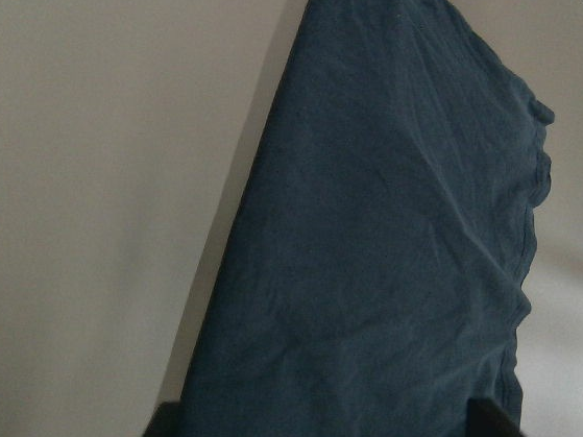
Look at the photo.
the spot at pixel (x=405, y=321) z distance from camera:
13.7 in.
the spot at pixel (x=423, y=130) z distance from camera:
15.3 in.
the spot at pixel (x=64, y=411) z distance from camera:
9.0 in.
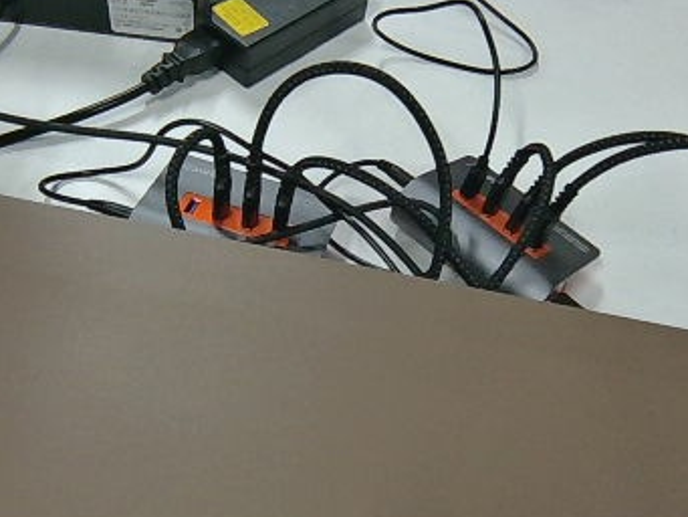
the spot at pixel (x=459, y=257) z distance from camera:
16.8 in.
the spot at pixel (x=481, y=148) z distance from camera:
21.3 in.
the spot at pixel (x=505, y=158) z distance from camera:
21.4 in.
